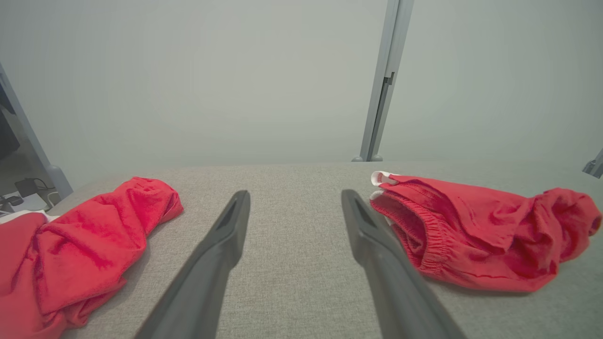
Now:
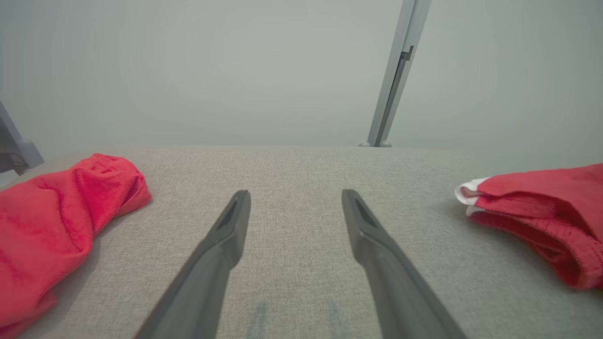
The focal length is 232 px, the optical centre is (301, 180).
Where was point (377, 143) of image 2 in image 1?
[368, 157]
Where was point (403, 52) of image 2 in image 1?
[385, 78]
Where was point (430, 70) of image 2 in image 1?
[411, 91]
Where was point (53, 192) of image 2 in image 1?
[113, 206]
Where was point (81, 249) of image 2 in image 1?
[139, 246]
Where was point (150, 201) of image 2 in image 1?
[183, 212]
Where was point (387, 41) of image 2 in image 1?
[370, 69]
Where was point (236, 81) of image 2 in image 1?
[241, 109]
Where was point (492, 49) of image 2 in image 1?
[466, 70]
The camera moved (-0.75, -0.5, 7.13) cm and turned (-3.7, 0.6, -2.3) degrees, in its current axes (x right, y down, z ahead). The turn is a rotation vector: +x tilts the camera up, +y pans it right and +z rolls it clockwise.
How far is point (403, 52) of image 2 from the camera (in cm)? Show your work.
In image 1: (385, 78)
Lens distortion: small
With the camera's turn undone = (385, 78) rotated by (3.7, -0.6, 2.3) degrees = (389, 64)
Shift in x = 389 − 403 = -14 px
Pixels from centre = 389 − 301 = 88 px
Depth = (focal length × move right − pixels from centre × move ahead) ÷ shift = (232 × (-0.75) − 88 × 7.13) ÷ (-14) = (-174 − 627.44) ÷ (-14) = -801.44 ÷ (-14) = 57.2 cm
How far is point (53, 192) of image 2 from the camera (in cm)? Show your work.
In image 1: (113, 206)
Lens distortion: too large to triangulate
Depth ≈ 18.3 cm
